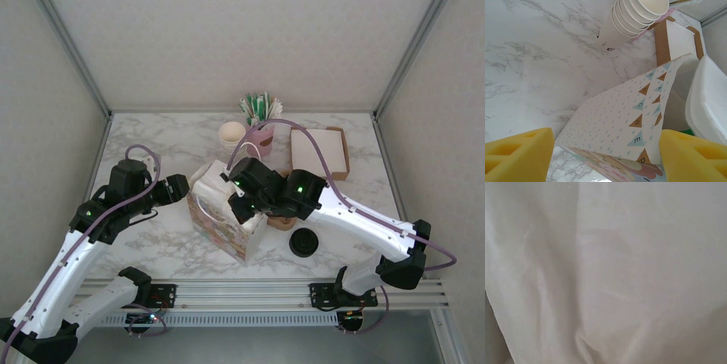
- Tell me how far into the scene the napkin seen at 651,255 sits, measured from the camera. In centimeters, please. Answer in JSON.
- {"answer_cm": 9.7}
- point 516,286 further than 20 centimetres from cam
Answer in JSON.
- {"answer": false}
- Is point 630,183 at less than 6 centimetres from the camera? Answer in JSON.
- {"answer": false}
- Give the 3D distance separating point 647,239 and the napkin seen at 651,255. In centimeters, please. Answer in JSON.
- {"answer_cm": 0.5}
